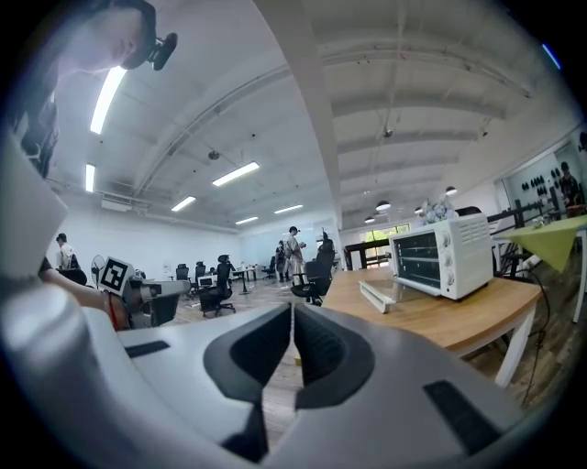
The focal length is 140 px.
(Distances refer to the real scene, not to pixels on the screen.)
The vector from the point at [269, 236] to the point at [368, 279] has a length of 17.8 feet.
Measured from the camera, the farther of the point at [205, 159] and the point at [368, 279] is the point at [205, 159].
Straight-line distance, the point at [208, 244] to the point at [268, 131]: 16.1 feet.
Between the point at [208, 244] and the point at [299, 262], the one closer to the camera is the point at [299, 262].
